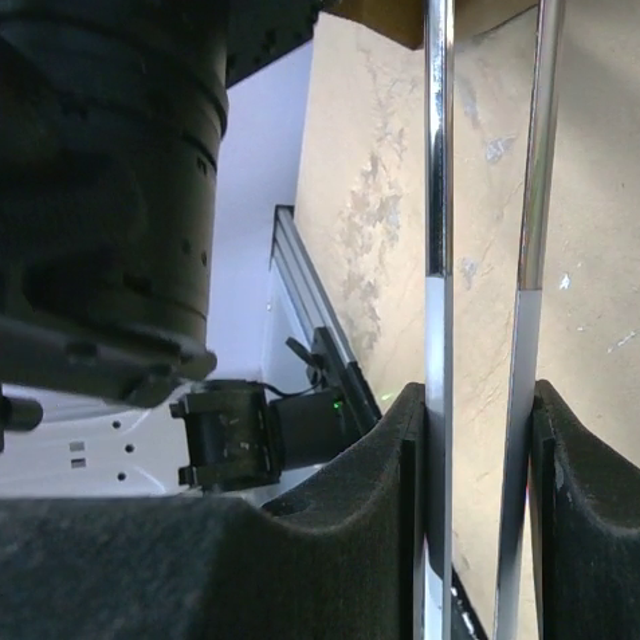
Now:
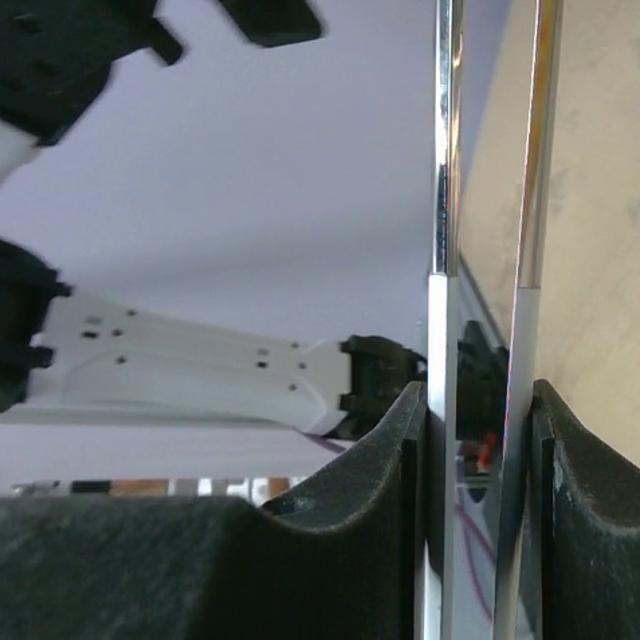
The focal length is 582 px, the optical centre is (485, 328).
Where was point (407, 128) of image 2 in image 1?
hidden
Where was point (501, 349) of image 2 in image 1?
[351, 363]
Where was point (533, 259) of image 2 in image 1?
moved
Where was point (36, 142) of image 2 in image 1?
moved
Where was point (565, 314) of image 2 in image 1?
[410, 353]
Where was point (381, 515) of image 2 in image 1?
on the gripper
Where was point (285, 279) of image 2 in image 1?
hidden
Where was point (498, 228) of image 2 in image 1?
[337, 231]
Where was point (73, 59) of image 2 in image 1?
moved
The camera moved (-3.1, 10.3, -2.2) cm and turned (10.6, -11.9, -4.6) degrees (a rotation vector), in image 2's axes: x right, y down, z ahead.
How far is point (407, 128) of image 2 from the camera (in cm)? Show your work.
Same point in image 1: hidden, so can't triangulate
Depth by eye: about 66.7 cm
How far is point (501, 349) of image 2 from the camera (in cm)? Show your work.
Same point in image 1: (351, 363)
Lens distortion: small
Corrected for the turn = (351, 363) rotated by (-10.6, 11.9, 4.6) degrees = (466, 465)
Disparity in y = 465 - 349 = 116 px
Pixels from centre = 465 - 328 = 137 px
Depth = (focal length * move down - pixels from centre * move ahead) / disparity = (582 * 10.3 - 137 * (-2.2)) / 116 = (5994.6 - (-301.4)) / 116 = 6296 / 116 = 54.3 cm
